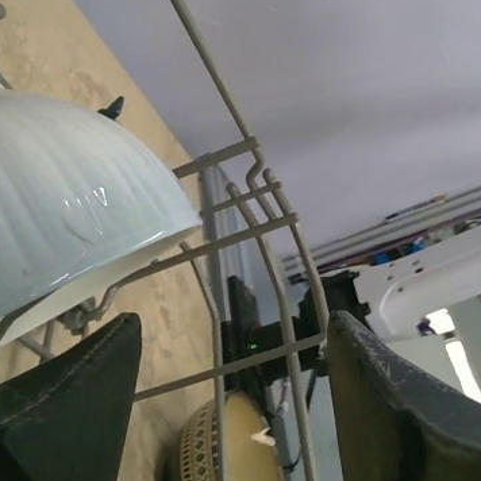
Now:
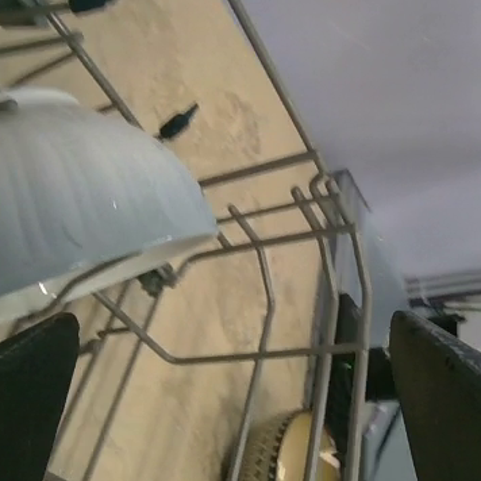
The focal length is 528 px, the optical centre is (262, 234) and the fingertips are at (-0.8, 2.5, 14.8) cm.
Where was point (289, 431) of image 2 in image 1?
[223, 415]
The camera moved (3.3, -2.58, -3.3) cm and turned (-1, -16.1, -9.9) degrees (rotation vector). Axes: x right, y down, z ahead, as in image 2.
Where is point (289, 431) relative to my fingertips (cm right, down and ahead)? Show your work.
In image 1: (223, 415)
Lens distortion: small
Corrected for the turn = (223, 415) rotated by (1, 16.1, 9.9) degrees = (342, 410)
Parallax in x = 342 - 289 = 53 px
Pixels from centre = 342 - 262 = 80 px
Depth = (focal length * move right - pixels from centre * move ahead) / parallax = (528 * 3.3 - 80 * (-3.3)) / 53 = (1742.4 - (-264)) / 53 = 2006.4 / 53 = 37.9 cm
Right of the camera: about 2.0 cm
Down from the camera: about 14.3 cm
From the fingertips = (right, down, depth) - fingertips = (2.0, 14.3, 37.9) - (-0.8, 2.5, 14.8) = (2.8, 11.8, 23.1) cm
Between the fingers? no
